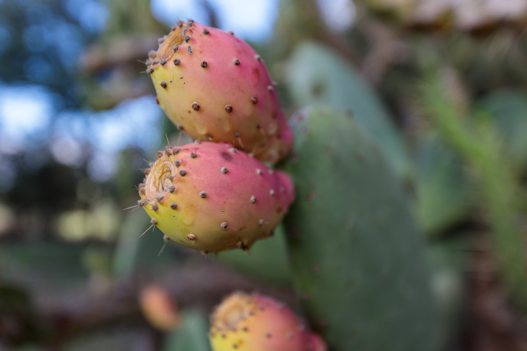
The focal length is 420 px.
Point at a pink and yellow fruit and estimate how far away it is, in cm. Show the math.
Location: (214, 196)
Opposite edges: (139, 188), (289, 204)
Size in pixels = sqrt((289 - 139)**2 + (204 - 188)**2) = 151 px
True size ~ 7.0 cm
Distance = focal length * true size / size in pixels = 420 * 7.0 / 151 = 19.5 cm
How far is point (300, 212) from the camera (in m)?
0.26
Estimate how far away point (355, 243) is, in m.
0.28
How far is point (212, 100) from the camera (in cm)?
20.8
